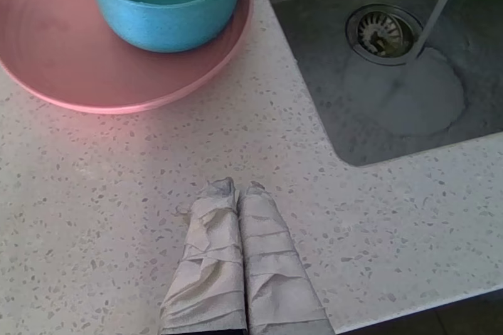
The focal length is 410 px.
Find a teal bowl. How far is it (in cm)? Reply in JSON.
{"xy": [168, 16], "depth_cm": 26.7}
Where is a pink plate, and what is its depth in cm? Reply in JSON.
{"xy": [62, 54], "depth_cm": 31.6}
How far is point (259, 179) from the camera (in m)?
0.28
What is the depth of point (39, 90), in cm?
28.6
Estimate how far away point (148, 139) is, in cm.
29.7
